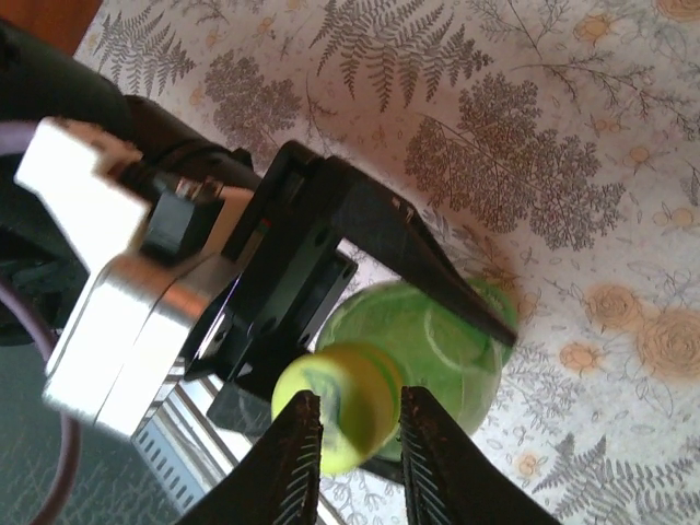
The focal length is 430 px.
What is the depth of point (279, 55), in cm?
38.3
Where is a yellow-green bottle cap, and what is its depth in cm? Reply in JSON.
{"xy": [356, 380], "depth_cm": 10.3}
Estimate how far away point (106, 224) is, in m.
0.094
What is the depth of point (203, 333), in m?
0.160
